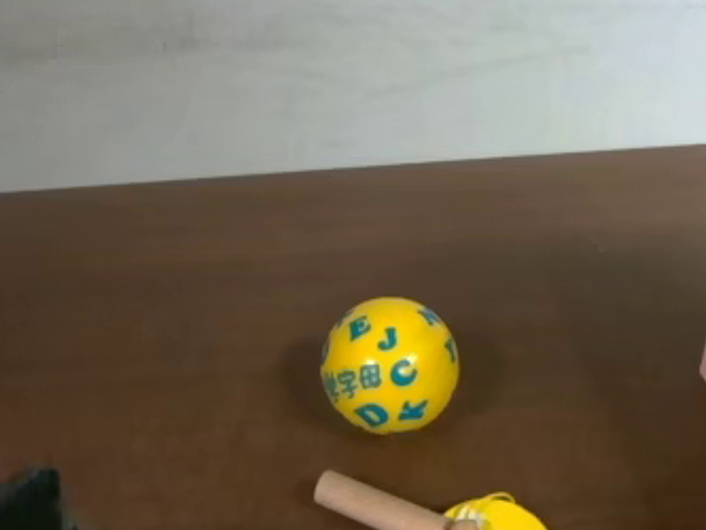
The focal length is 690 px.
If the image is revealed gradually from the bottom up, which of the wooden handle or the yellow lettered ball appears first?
The wooden handle
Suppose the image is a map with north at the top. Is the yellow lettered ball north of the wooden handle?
Yes
